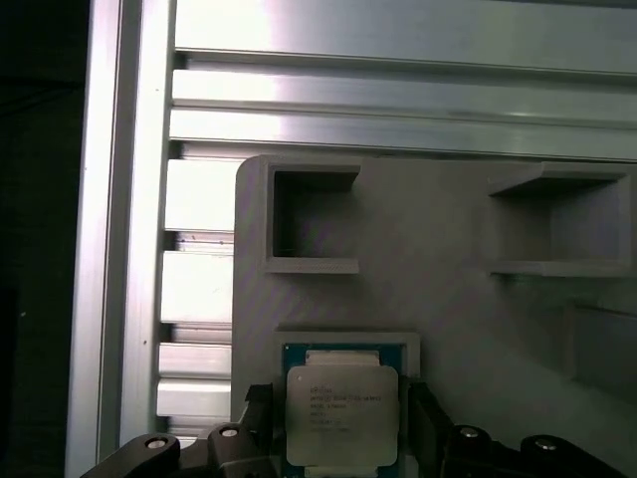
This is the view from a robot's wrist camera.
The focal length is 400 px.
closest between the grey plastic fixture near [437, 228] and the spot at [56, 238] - the grey plastic fixture near [437, 228]
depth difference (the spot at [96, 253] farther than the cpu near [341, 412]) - 2.3 centimetres
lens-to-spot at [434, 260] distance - 16.8 centimetres
